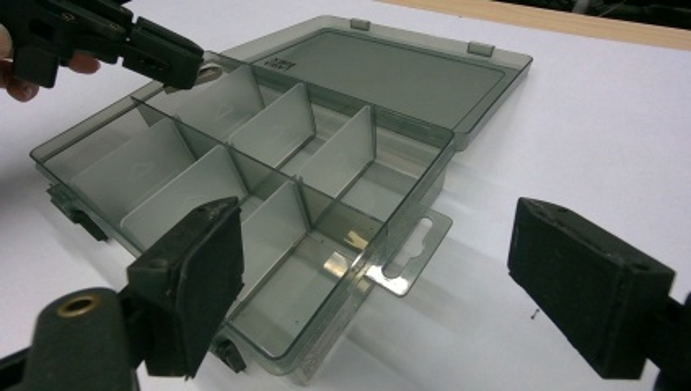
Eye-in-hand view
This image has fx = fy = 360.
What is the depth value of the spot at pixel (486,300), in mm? 158
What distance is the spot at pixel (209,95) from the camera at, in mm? 222
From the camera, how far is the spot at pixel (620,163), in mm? 201
